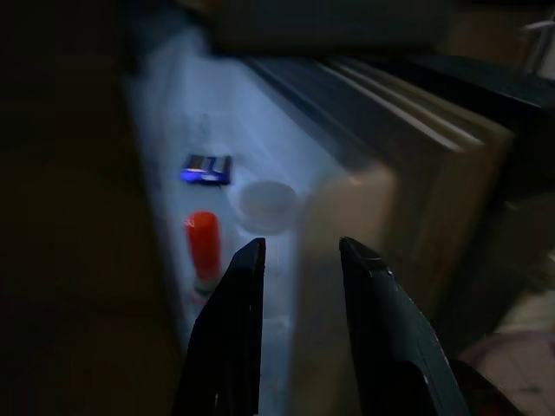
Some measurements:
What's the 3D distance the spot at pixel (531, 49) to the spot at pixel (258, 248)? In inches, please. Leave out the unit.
45.3
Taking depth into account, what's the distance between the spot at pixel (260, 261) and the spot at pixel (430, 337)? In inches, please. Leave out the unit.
1.7
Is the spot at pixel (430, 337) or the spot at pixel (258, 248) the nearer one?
spot at pixel (430, 337)
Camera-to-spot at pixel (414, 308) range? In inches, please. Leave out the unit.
3.0
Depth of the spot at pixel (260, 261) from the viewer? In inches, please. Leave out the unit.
3.6
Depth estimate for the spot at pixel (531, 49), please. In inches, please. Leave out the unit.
36.1
